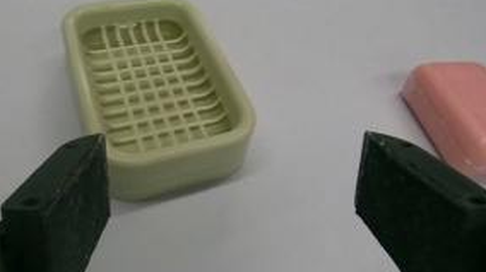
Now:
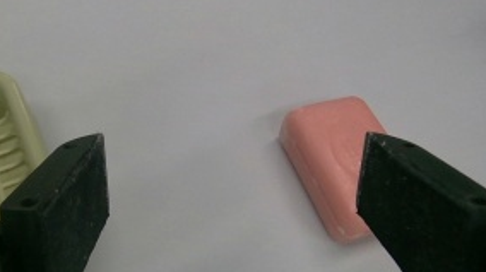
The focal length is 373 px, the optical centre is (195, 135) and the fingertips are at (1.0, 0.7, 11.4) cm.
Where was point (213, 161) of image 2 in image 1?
[346, 101]
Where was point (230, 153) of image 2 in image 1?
[359, 97]
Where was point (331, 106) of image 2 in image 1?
[456, 66]
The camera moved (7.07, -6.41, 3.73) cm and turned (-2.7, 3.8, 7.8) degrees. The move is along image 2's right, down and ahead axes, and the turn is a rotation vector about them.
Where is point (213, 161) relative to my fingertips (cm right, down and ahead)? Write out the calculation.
Match in image 1: (346, 101)
Lens distortion: small
Corrected for the turn = (346, 101) rotated by (2.7, -3.8, -7.8) degrees = (312, 66)
Parallax in x = 312 − 213 = 99 px
Pixels from centre = 312 − 195 = 117 px
Depth = (focal length × move right − pixels from centre × move ahead) / parallax = (373 × 7.07 − 117 × 3.73) / 99 = (2637.11 − 436.41) / 99 = 2200.7 / 99 = 22.2 cm
Right of the camera = (x − centre x) × depth / focal length = (213 − 195) × 22.2 / 373 = 1.1 cm
Down from the camera = (y − centre y) × depth / focal length = (161 − 135) × 22.2 / 373 = 1.5 cm
Offset = (right, down, depth) − fingertips = (1.1, 1.5, 22.2) − (1.0, 0.7, 11.4) = (0.1, 0.8, 10.8) cm
Between the fingers? no
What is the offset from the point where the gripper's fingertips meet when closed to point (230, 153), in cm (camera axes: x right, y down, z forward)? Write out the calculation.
Match in image 1: (359, 97)
Lens distortion: small
Corrected for the turn = (359, 97) rotated by (2.7, -3.8, -7.8) degrees = (324, 61)
Parallax in x = 324 − 230 = 94 px
Pixels from centre = 324 − 195 = 129 px
Depth = (focal length × move right − pixels from centre × move ahead) / parallax = (373 × 7.07 − 129 × 3.73) / 94 = (2637.11 − 481.17) / 94 = 2155.94 / 94 = 22.9 cm
Right of the camera = (x − centre x) × depth / focal length = (230 − 195) × 22.9 / 373 = 2.1 cm
Down from the camera = (y − centre y) × depth / focal length = (153 − 135) × 22.9 / 373 = 1.1 cm
Offset = (right, down, depth) − fingertips = (2.1, 1.1, 22.9) − (1.0, 0.7, 11.4) = (1.1, 0.4, 11.5) cm
Between the fingers? no
